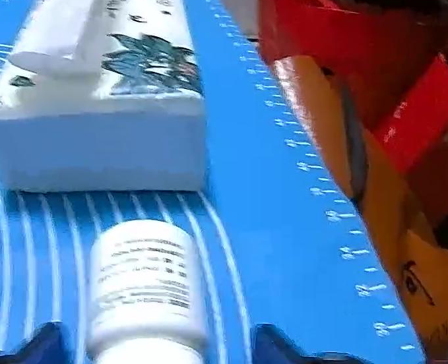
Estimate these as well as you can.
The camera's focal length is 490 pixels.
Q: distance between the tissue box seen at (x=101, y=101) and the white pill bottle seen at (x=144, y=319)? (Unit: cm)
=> 9.3 centimeters or so.
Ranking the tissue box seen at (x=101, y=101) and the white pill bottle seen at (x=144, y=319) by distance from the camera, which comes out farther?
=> It would be the tissue box.
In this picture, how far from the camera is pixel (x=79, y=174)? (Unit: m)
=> The camera is 0.206 meters from pixel (x=79, y=174).
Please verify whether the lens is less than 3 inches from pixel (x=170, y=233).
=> No.
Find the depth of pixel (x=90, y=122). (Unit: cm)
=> The depth is 19.1 centimeters.
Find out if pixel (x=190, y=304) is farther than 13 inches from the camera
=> No.
